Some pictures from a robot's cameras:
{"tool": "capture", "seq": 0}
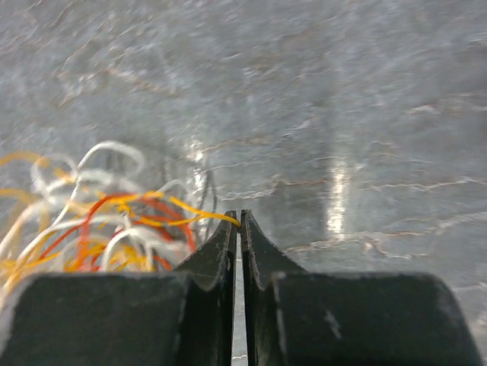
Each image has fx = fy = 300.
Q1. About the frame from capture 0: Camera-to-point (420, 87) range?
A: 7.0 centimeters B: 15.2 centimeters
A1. B

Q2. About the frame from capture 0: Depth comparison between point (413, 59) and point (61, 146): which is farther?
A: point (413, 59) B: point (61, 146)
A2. B

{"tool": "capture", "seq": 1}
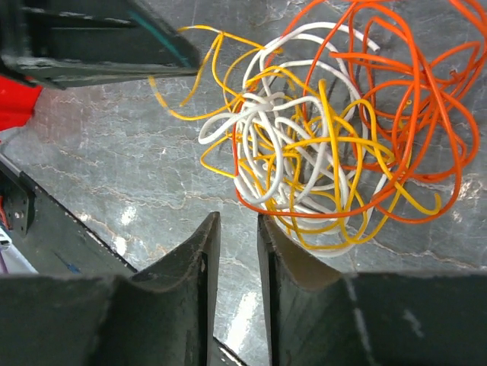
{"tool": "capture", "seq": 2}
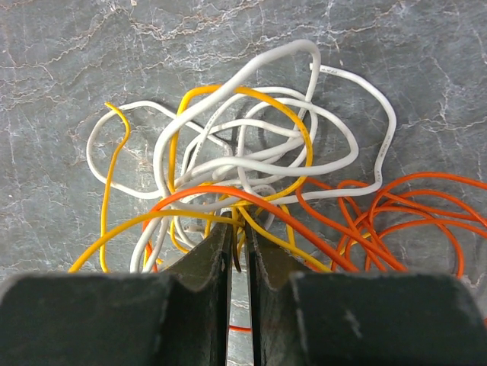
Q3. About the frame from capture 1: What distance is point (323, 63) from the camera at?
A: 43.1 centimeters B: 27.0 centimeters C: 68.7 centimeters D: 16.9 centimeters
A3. D

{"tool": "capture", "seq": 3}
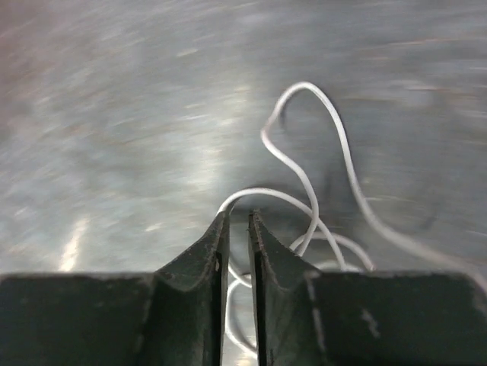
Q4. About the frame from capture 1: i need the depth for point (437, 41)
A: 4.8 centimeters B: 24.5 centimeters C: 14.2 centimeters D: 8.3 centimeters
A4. C

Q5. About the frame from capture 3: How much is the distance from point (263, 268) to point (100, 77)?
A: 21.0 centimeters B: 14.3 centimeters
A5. B

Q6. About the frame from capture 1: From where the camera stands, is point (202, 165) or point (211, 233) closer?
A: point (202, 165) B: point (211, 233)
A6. B

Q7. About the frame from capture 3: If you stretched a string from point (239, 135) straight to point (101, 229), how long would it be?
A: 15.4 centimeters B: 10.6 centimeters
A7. B

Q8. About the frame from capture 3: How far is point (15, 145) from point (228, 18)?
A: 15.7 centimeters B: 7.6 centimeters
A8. A

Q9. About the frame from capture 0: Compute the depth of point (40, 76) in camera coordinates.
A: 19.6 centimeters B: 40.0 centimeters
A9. A

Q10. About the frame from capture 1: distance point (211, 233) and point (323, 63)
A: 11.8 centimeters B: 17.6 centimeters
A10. A

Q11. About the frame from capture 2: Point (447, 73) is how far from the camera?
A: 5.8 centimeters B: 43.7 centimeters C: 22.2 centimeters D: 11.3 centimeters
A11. D

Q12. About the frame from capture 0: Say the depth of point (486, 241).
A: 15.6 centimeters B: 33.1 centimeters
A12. A

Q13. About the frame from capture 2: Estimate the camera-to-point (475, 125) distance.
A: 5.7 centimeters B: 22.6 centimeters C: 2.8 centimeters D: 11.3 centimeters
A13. D

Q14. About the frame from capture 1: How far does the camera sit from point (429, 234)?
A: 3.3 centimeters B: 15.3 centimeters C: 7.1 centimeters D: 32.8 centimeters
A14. B

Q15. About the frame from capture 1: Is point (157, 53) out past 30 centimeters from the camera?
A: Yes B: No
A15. B

